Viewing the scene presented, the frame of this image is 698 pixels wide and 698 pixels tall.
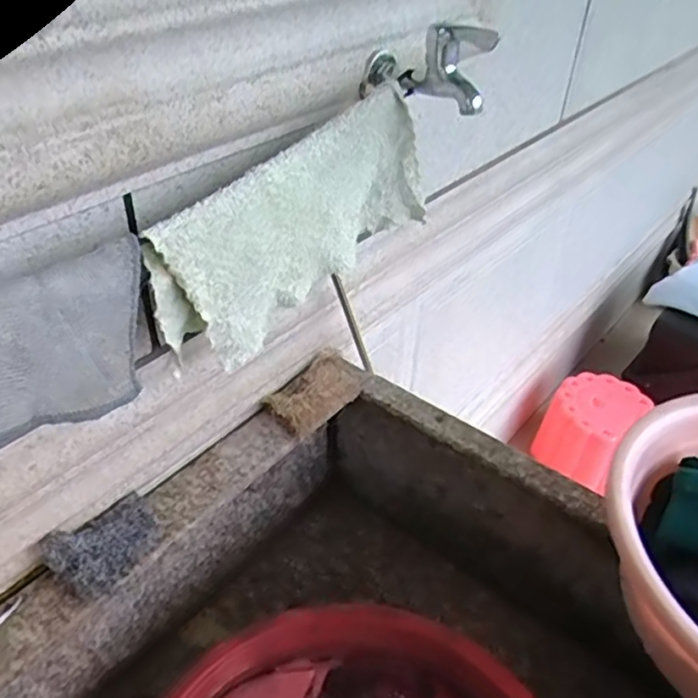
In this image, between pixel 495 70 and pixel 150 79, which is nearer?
pixel 150 79

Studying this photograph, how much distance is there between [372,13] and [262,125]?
15.3cm

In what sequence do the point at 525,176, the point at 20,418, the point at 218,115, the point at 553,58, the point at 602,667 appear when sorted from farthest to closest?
the point at 525,176
the point at 553,58
the point at 602,667
the point at 218,115
the point at 20,418

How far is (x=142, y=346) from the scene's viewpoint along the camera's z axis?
0.558 meters

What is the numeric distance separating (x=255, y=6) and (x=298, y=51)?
0.060 meters

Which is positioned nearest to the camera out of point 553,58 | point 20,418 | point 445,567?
point 20,418

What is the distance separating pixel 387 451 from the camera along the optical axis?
801mm

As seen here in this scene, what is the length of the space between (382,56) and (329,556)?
0.589 m

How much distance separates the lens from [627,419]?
1.463 metres

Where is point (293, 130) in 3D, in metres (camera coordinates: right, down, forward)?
(-0.049, -0.193, 0.574)

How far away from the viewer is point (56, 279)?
0.391 metres

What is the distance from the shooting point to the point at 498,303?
1.299 metres

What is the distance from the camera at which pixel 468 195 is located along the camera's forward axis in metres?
0.867

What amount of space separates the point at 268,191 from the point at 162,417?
0.234 metres

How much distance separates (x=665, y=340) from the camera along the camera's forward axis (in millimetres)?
1532

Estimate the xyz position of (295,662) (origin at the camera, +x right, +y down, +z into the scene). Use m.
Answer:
(-0.052, 0.303, 0.630)

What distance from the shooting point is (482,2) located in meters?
0.686

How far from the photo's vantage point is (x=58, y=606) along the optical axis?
54.1 centimetres

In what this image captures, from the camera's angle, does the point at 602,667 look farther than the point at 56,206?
Yes

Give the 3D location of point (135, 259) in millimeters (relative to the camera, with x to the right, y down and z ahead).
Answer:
(-139, -58, 427)

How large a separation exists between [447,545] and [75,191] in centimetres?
59.9

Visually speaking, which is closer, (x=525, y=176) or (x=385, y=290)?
(x=385, y=290)

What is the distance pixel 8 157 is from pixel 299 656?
0.501 m
